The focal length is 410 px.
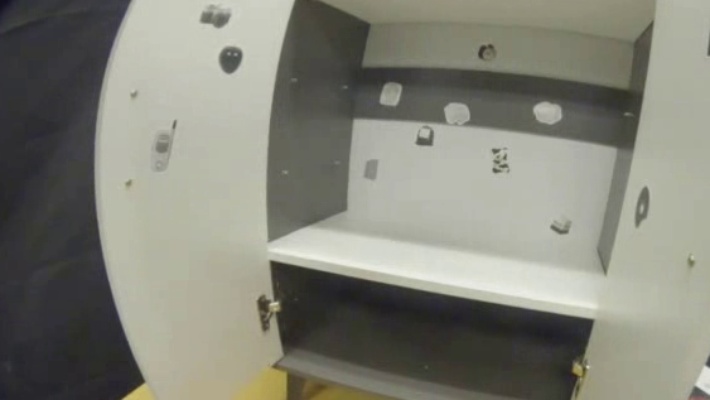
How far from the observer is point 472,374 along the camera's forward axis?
22.35 inches

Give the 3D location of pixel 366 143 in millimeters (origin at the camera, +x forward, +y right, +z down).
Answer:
(804, 17, -127)

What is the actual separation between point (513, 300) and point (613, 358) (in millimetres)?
163

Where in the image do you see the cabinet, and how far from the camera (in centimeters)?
(462,194), 73.8 centimeters

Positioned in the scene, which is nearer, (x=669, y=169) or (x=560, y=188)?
(x=669, y=169)

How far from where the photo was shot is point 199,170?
45.3cm

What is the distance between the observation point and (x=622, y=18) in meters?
0.453

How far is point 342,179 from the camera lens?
2.637 ft

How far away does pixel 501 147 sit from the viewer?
0.690 meters

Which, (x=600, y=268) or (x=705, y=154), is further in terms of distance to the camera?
(x=600, y=268)

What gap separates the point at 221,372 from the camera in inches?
20.06

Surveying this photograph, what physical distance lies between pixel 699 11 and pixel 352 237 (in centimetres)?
59.7

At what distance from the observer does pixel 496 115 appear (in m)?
0.685

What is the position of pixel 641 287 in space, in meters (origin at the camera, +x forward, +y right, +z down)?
(0.253, 0.223, 0.073)

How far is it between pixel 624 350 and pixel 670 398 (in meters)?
0.127

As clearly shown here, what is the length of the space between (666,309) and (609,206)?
1.514 ft

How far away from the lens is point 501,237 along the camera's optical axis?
0.715 metres

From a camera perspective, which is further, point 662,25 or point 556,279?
point 556,279
